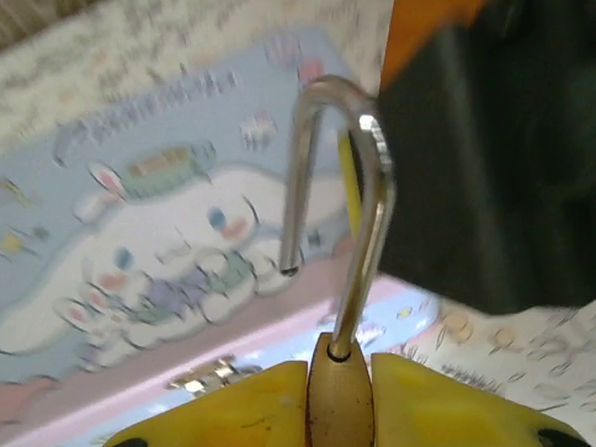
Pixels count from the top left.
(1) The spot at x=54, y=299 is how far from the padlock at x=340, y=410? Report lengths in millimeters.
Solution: 124
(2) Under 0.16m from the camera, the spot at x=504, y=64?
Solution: yep
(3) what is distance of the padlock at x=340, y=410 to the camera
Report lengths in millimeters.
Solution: 81
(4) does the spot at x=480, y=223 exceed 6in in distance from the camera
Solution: nope
